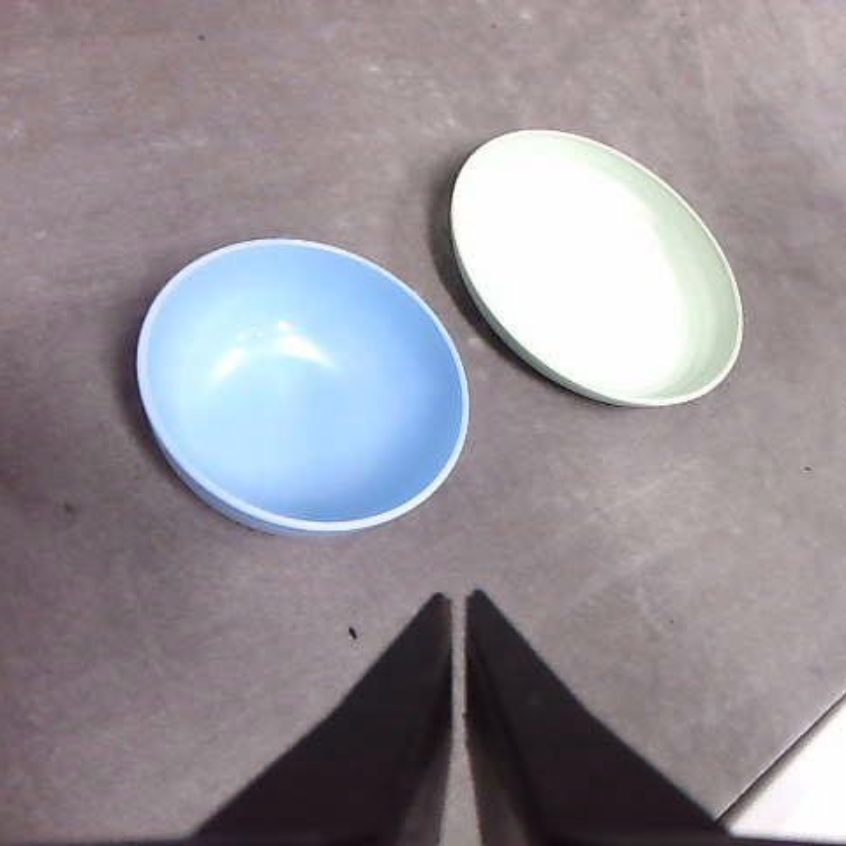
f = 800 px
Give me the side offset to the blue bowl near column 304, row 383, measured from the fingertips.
7.5 centimetres to the left.
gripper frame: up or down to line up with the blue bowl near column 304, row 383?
Down.
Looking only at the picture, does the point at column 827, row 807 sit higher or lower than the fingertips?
Lower.
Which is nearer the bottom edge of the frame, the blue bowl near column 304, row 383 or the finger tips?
The finger tips.
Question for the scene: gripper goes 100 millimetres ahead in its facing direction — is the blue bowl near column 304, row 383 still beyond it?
Yep.
